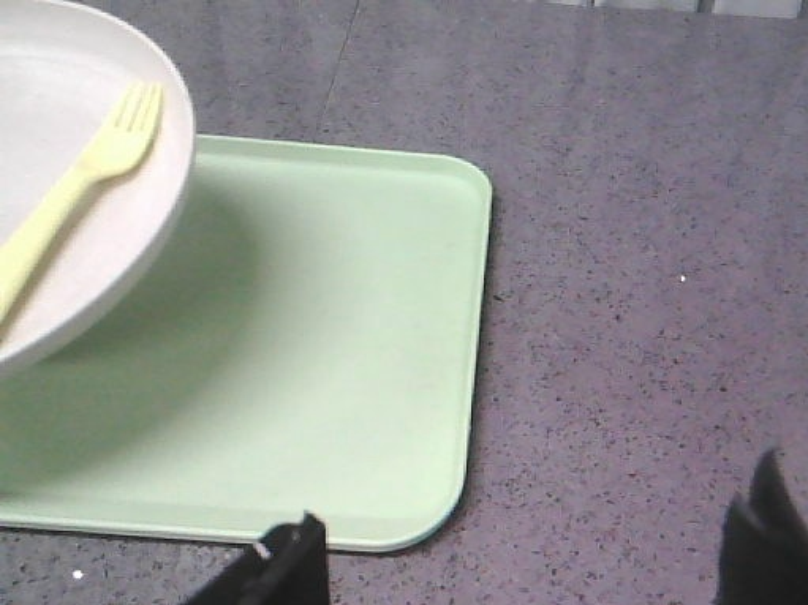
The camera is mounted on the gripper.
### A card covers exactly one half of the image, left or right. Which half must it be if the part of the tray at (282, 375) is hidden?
Left

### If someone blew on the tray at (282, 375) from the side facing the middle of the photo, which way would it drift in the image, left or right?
Left

